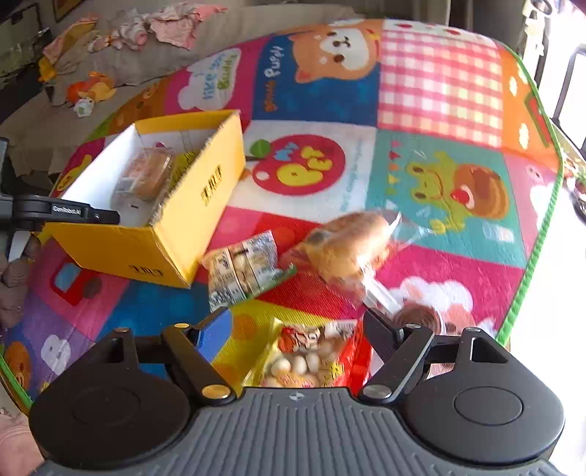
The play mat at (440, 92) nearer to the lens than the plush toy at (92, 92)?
Yes
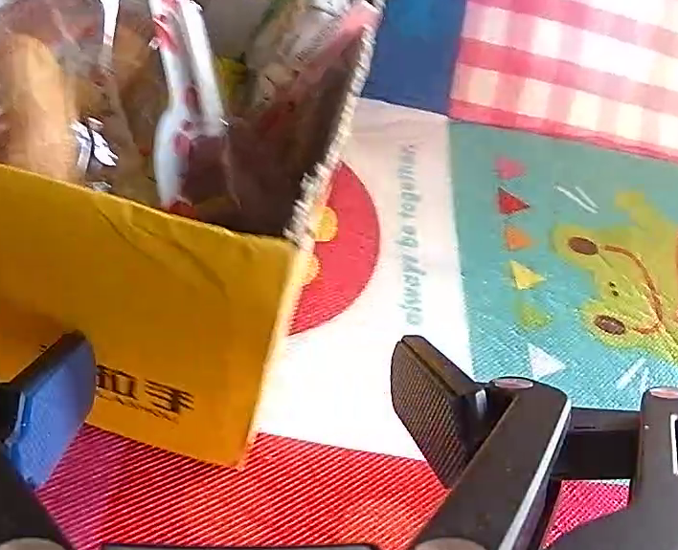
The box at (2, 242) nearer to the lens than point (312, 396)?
Yes
